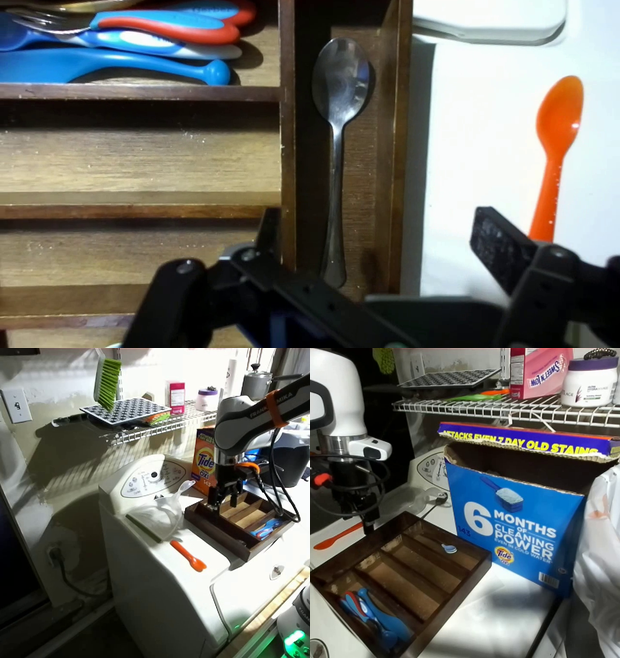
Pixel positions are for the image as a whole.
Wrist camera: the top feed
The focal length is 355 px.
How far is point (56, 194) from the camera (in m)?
0.24
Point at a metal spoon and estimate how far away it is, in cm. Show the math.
Position in the image: (341, 80)
Edges: (342, 37), (342, 286)
Size in pixels = 286 - 37 = 249 px
Real size: about 18.2 cm
Distance from the camera = focal length * real size / size in pixels = 355 * 18.2 / 249 = 25.9 cm
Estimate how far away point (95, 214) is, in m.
0.21
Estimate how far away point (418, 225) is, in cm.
28.0
